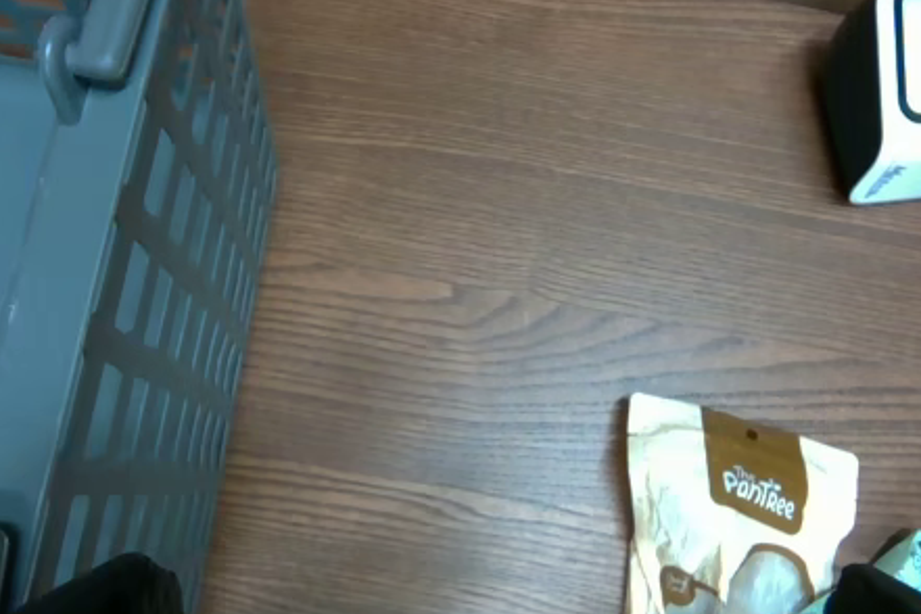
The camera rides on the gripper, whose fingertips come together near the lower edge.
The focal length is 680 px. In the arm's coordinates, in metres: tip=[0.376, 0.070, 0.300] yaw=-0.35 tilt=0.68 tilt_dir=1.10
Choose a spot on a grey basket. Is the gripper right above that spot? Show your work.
Grey basket: pixel (124, 153)
Where the gripper would land: (439, 528)
Error right in the image ≈ -0.083 m
Error up in the image ≈ 0.094 m
Image right, in the arm's axes = (cos(yaw), sin(yaw)) = (cos(-0.35), sin(-0.35)) = (0.939, -0.343)
Image up, in the arm's axes = (-sin(yaw), cos(yaw)) = (0.343, 0.939)
Move = error right × image right + error up × image up = -0.083 × (0.939, -0.343) + 0.094 × (0.343, 0.939) = (-0.046, 0.117) m
Target = tip + move = (0.376, 0.070) + (-0.046, 0.117) = (0.330, 0.187) m
Distance to move = √((-0.046)² + 0.117²) = 0.126 m
Lined up (within 0.02 m)? 0.126 ≥ 0.02, so no
